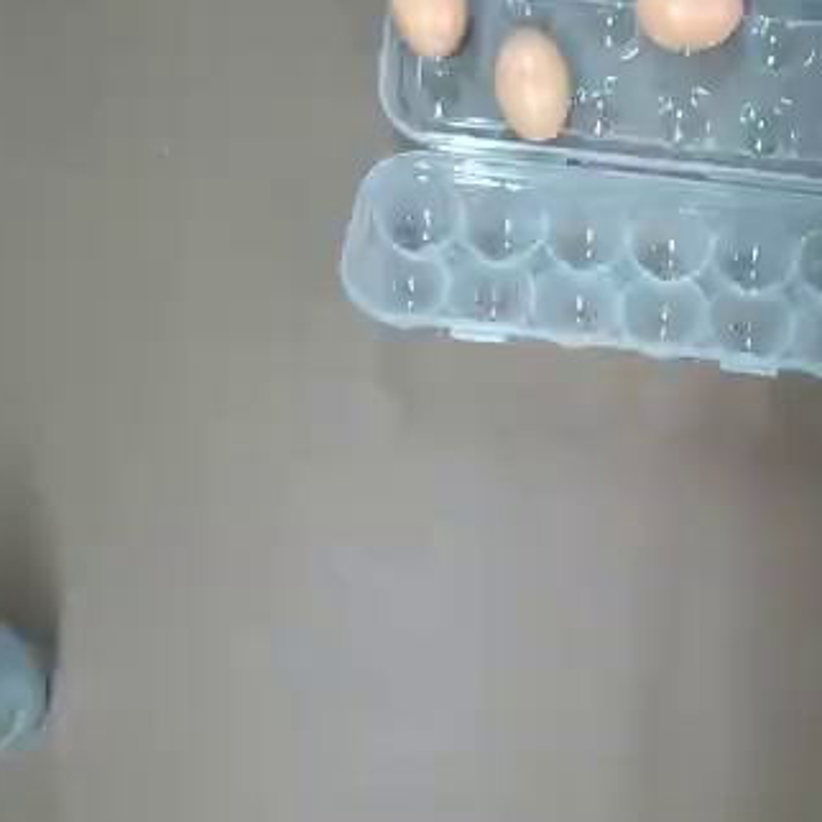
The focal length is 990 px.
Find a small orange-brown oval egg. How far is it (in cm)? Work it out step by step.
Location: (532, 72)
Edge pixels: (533, 29), (533, 139)
Span in pixels = 139 − 29 = 110 px
Physical span ≈ 5.8 cm
Distance from the camera = focal length × physical span ÷ span in pixels = 990 × 5.8 ÷ 110 = 52.2 cm
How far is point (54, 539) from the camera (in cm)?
62.9
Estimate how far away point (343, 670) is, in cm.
63.1
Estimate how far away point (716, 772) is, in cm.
62.6
